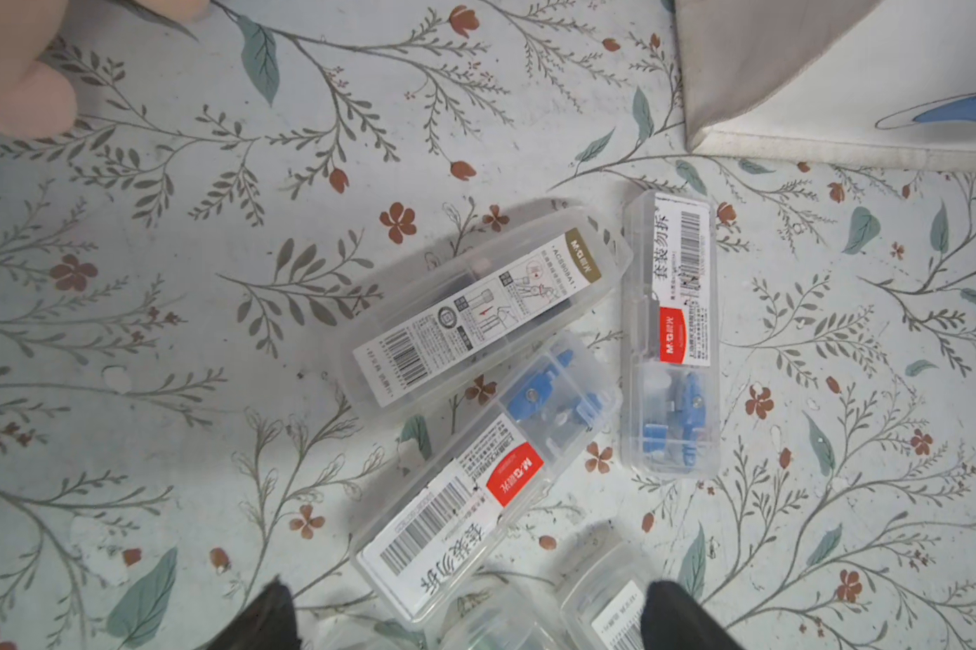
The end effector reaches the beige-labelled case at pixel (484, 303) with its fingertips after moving 0 cm to the left, 1 cm up and 13 cm forward.
